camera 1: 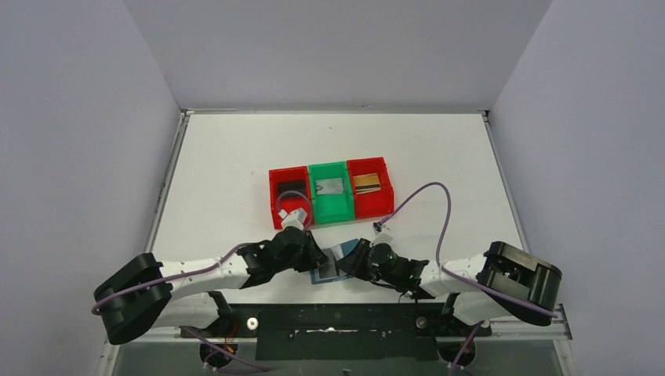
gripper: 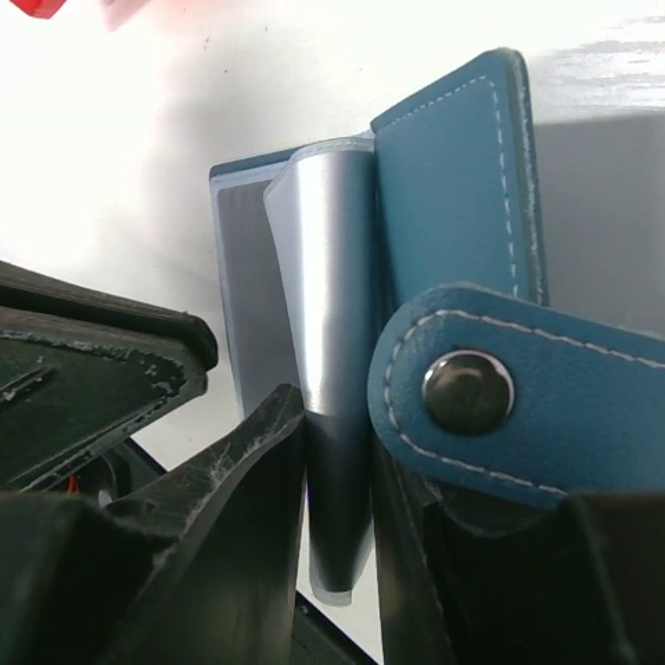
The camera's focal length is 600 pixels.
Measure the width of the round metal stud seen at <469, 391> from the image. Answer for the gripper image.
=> about 12 millimeters
